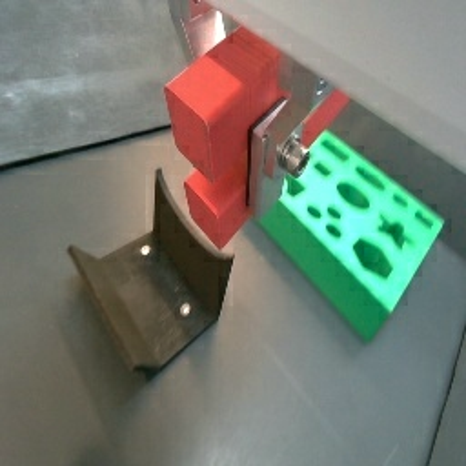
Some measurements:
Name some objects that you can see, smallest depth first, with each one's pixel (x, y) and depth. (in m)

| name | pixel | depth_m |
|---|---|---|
| black curved bracket | [159, 292] | 0.305 |
| green block with holes | [354, 232] | 0.373 |

